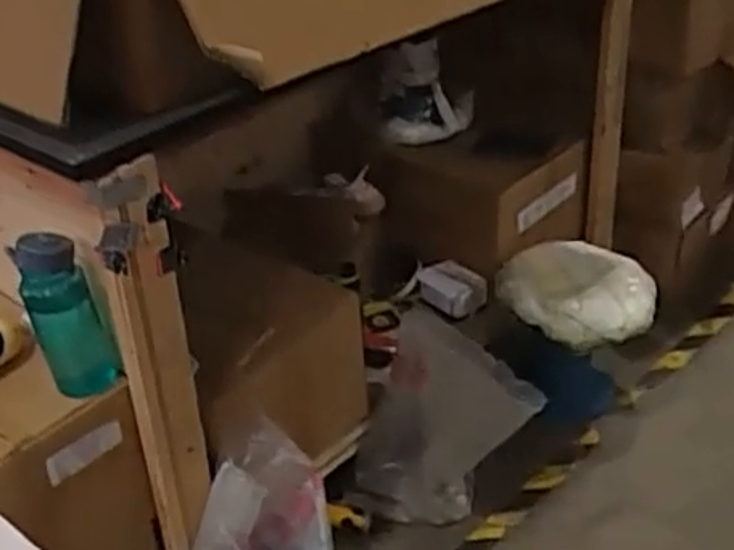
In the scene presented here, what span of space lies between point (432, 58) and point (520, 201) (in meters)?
0.36

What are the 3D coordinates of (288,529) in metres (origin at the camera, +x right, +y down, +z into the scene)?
(-0.119, 0.389, 1.435)

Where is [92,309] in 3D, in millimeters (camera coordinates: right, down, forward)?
(-359, 45, 1223)

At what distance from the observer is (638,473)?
1875 mm

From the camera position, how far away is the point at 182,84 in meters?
1.10

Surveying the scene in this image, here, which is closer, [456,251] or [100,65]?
[100,65]

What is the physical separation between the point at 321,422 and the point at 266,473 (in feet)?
1.15

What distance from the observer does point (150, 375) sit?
1261 millimetres

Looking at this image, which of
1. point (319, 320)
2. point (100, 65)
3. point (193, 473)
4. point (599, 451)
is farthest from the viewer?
point (599, 451)

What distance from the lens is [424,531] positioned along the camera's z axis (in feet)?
5.75

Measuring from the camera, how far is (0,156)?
49.56 inches

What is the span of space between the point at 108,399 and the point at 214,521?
25.3 cm

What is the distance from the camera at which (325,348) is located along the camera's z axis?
1729 mm

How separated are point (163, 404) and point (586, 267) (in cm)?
95.3

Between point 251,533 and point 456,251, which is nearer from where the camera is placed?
point 251,533

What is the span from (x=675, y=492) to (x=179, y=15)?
132.1 cm

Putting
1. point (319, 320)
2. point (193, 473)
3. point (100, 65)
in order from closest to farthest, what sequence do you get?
point (100, 65) → point (193, 473) → point (319, 320)

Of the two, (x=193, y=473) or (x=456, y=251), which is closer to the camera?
(x=193, y=473)

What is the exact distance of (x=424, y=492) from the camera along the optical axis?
71.28 inches

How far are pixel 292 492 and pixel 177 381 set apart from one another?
290 mm

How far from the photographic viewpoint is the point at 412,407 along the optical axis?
1.67 meters

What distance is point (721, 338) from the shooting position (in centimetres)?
219.9

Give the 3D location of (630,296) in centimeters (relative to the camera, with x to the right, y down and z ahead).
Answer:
(51.4, 4.3, 186.7)
